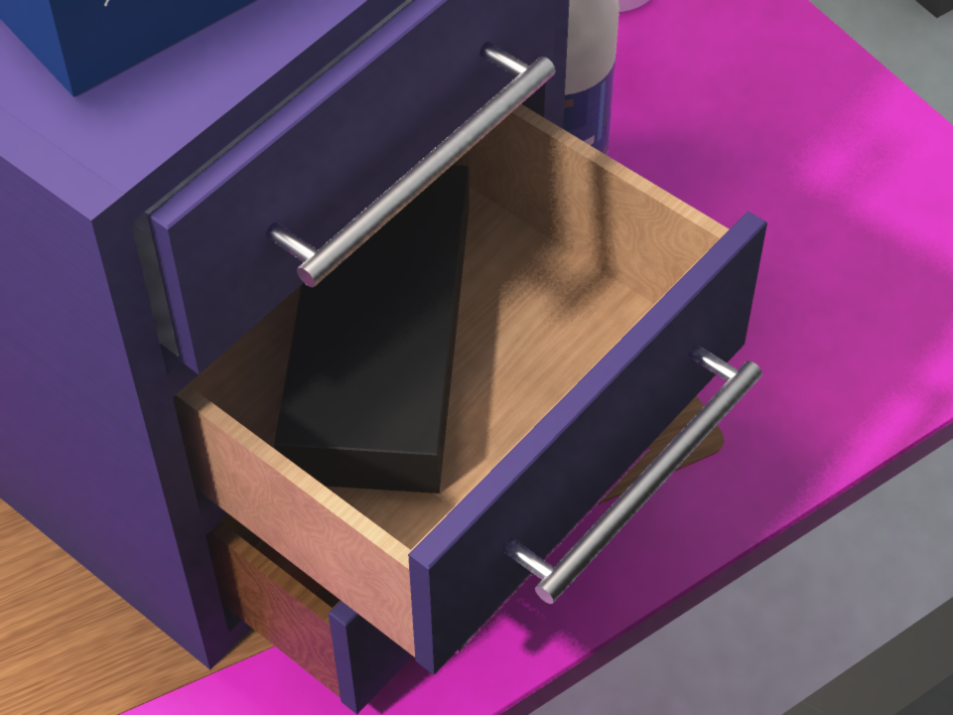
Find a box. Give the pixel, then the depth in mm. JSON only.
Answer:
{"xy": [380, 352], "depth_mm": 960}

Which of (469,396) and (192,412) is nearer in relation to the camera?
(192,412)

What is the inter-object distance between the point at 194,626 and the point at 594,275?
11.55 inches

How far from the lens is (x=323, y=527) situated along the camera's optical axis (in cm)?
87.2

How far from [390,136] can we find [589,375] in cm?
14.5

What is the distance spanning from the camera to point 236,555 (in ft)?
3.235

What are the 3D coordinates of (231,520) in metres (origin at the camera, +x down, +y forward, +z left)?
(0.096, 1.090, 0.143)

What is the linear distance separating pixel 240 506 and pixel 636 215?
257 millimetres

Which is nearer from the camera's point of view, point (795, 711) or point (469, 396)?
point (795, 711)

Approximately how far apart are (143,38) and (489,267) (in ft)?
1.016

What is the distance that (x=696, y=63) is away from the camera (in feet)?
4.398

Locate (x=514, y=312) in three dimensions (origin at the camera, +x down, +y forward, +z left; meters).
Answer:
(-0.025, 1.022, -0.021)

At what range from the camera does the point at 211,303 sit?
822 millimetres

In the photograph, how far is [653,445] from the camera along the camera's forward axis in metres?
1.145

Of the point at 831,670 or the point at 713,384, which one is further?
the point at 831,670

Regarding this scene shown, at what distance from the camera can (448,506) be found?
94.9 cm

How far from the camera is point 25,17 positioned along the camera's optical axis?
0.773 metres

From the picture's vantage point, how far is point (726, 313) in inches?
37.55
